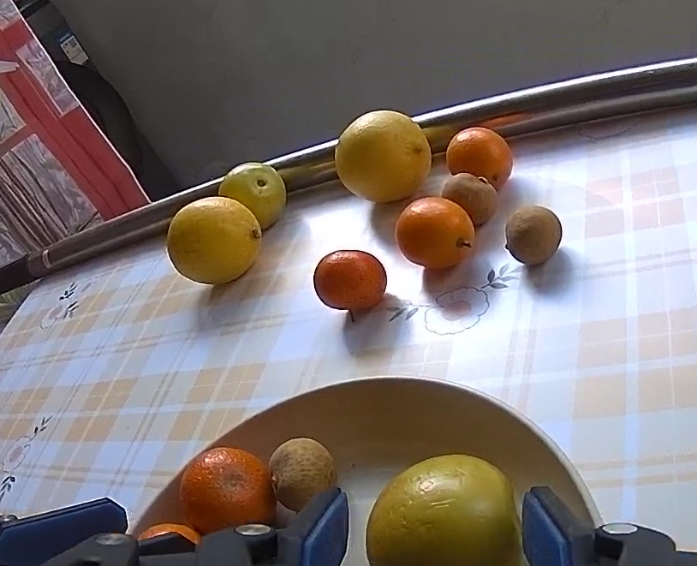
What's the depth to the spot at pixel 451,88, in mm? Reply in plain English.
From where the picture was taken, the spot at pixel 451,88 is about 1434 mm away.
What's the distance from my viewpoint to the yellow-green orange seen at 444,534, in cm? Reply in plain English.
The camera is separated from the yellow-green orange seen at 444,534 by 13.3 cm.
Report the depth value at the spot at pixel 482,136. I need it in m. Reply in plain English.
The spot at pixel 482,136 is at a depth of 0.338 m.
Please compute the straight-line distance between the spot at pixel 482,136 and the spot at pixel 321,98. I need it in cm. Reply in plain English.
The 3D distance between the spot at pixel 482,136 and the spot at pixel 321,98 comes to 127.9 cm.
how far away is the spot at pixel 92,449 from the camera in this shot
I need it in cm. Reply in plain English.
The spot at pixel 92,449 has a depth from the camera of 35.2 cm.
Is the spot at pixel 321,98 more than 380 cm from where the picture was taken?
No
